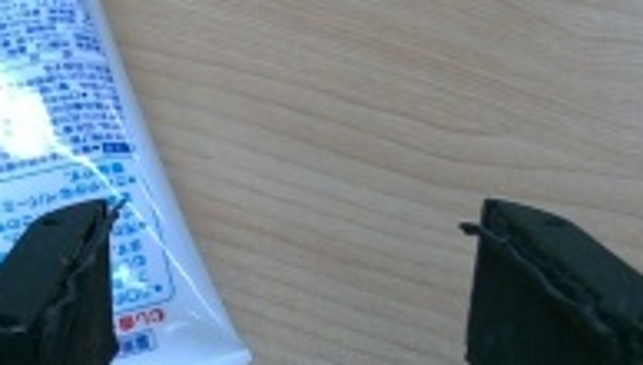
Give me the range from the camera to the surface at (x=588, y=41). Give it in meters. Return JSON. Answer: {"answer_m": 0.221}
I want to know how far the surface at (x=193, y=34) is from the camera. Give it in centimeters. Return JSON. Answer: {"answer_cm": 20.8}
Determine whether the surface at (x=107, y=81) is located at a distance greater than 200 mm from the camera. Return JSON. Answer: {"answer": false}
